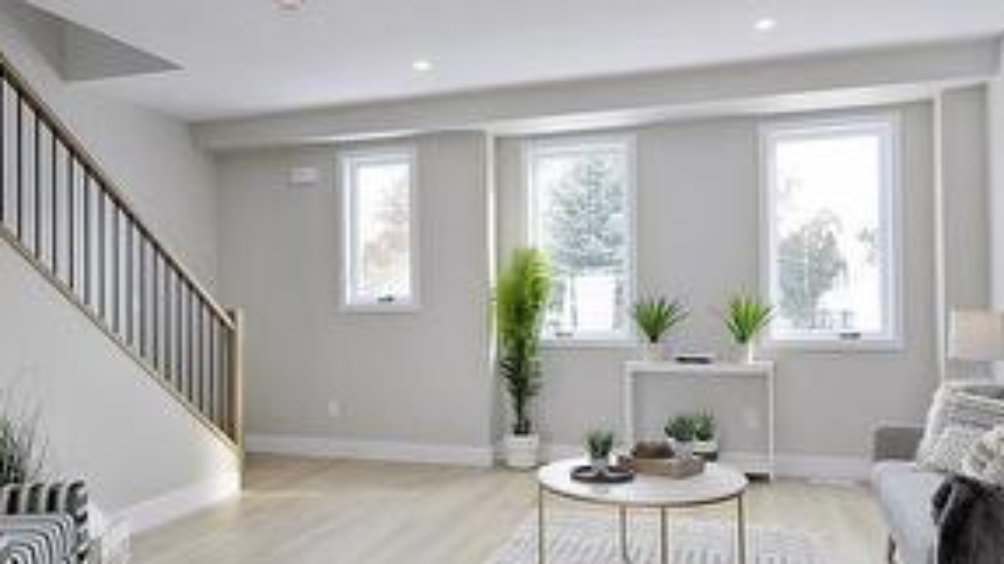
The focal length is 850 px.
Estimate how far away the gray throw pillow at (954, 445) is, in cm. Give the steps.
Opposite edges: (917, 460), (984, 430)
Physical size ~ 31.7 cm
Size in pixels = sqrt((984 - 917)**2 + (460 - 430)**2) = 73 px
Depth = focal length * physical size / size in pixels = 850 * 31.7 / 73 = 369.1 cm
